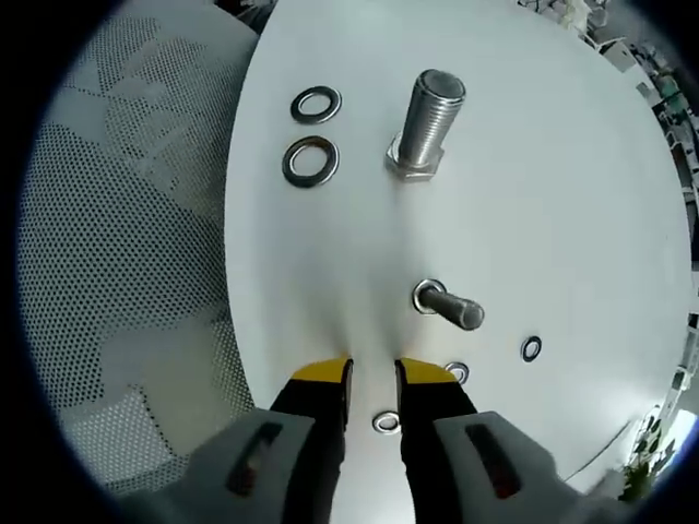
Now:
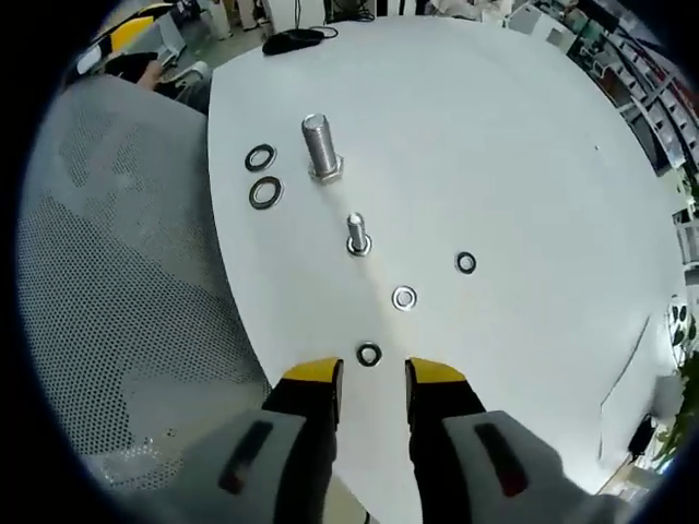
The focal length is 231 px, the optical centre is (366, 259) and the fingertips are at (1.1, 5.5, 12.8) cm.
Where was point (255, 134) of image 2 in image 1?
[316, 72]
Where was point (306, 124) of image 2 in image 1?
[426, 86]
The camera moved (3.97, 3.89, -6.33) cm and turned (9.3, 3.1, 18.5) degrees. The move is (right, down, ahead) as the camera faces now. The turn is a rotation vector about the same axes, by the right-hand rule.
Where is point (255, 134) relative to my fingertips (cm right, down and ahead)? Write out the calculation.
Match in image 1: (316, 72)
Lens distortion: too large to triangulate
Estimated depth ≈ 21.6 cm
Right of the camera ≈ -12.9 cm
Down from the camera ≈ -14.4 cm
Offset = (right, down, depth) - fingertips = (-12.9, -14.4, 21.6) - (1.1, 5.5, 12.8) = (-14.0, -19.9, 8.8) cm
Between the fingers? no
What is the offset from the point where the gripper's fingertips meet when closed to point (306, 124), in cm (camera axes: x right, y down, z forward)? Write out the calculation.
Match in image 1: (426, 86)
Lens distortion: too large to triangulate
Estimated depth ≈ 13.6 cm
Right of the camera ≈ -4.1 cm
Down from the camera ≈ -9.3 cm
Offset = (right, down, depth) - fingertips = (-4.1, -9.3, 13.6) - (1.1, 5.5, 12.8) = (-5.2, -14.8, 0.8) cm
Between the fingers? no
